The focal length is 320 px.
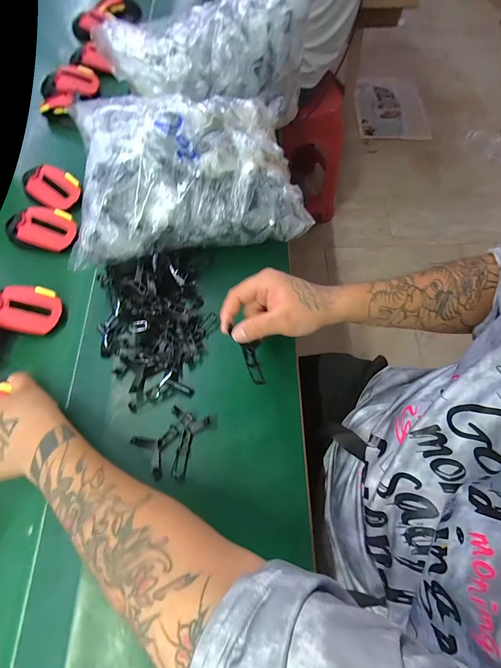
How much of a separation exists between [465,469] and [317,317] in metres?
0.194

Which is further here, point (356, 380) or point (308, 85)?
point (308, 85)

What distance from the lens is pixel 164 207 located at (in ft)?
1.310

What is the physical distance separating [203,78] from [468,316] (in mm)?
485

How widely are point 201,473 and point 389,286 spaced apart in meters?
0.314

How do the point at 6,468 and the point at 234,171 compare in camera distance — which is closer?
the point at 6,468

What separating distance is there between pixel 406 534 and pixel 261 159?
448 mm

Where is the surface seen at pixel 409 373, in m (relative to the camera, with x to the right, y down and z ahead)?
(0.250, 0.063, 0.496)

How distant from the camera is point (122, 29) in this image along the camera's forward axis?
441mm

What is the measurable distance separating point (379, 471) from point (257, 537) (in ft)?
0.496

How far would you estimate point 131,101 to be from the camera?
0.413 meters

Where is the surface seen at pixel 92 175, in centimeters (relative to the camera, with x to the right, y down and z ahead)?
(-19.0, -19.0, 38.0)

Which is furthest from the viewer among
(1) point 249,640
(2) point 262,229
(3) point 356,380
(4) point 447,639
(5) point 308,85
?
(5) point 308,85

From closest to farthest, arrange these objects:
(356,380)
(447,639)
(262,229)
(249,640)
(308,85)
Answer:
(249,640) → (447,639) → (262,229) → (356,380) → (308,85)

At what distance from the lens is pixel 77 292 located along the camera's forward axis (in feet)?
1.550

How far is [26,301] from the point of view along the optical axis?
1.405ft

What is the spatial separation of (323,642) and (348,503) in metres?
0.224

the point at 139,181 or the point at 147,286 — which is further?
the point at 147,286

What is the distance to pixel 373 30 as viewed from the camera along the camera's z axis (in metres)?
1.097

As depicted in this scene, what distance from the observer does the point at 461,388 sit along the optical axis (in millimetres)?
278

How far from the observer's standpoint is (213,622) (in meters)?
0.201

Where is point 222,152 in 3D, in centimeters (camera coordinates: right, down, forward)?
(-3.6, -22.6, 39.4)

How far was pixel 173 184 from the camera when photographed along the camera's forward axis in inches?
15.36
